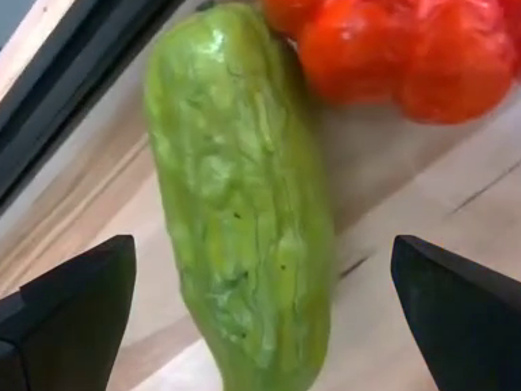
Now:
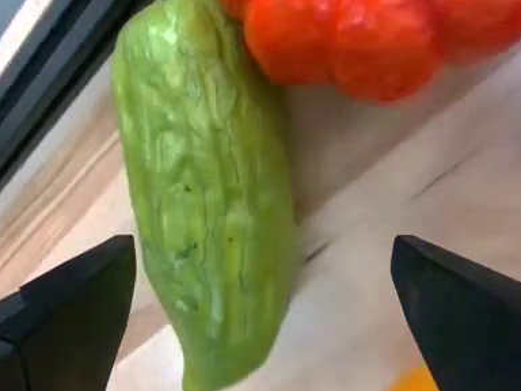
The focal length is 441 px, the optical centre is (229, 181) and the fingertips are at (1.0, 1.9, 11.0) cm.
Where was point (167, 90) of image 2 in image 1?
[214, 111]
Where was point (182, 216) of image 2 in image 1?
[231, 244]
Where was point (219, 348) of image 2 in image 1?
[268, 376]
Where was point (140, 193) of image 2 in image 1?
[179, 218]
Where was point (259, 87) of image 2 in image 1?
[304, 106]
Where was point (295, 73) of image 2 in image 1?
[359, 95]
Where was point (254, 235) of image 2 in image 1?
[306, 262]
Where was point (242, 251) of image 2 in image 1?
[295, 280]
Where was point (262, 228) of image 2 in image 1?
[315, 254]
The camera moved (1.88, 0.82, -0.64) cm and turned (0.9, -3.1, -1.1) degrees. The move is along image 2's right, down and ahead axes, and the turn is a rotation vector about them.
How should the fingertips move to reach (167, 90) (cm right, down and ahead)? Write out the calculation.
Same point in image 1: (214, 111)
Lens distortion: small
With the camera's turn undone = (214, 111) rotated by (-0.9, 3.1, 1.1) degrees = (239, 118)
Shift in x = 239 - 167 = 72 px
Pixels from centre = 239 - 229 = 10 px
Depth = (focal length * move right - pixels from centre * move ahead) / shift = (441 * 1.88 - 10 * (-0.64)) / 72 = (829.08 - (-6.4)) / 72 = 835.48 / 72 = 11.6 cm
Right of the camera = (x - centre x) * depth / focal length = (167 - 229) * 11.6 / 441 = -1.6 cm
Down from the camera = (y - centre y) * depth / focal length = (90 - 181) * 11.6 / 441 = -2.4 cm
Offset = (right, down, depth) - fingertips = (-1.6, -2.4, 11.6) - (1.0, 1.9, 11.0) = (-2.6, -4.3, 0.6) cm
Between the fingers? no
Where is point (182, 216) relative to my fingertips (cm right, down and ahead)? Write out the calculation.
Same point in image 1: (231, 244)
Lens distortion: small
With the camera's turn undone = (231, 244) rotated by (-0.9, 3.1, 1.1) degrees = (254, 251)
Shift in x = 254 - 182 = 72 px
Pixels from centre = 254 - 229 = 25 px
Depth = (focal length * move right - pixels from centre * move ahead) / shift = (441 * 1.88 - 25 * (-0.64)) / 72 = (829.08 - (-16)) / 72 = 845.08 / 72 = 11.7 cm
Right of the camera = (x - centre x) * depth / focal length = (182 - 229) * 11.7 / 441 = -1.2 cm
Down from the camera = (y - centre y) * depth / focal length = (216 - 181) * 11.7 / 441 = 0.9 cm
Offset = (right, down, depth) - fingertips = (-1.2, 0.9, 11.7) - (1.0, 1.9, 11.0) = (-2.2, -1.0, 0.7) cm
Between the fingers? maybe
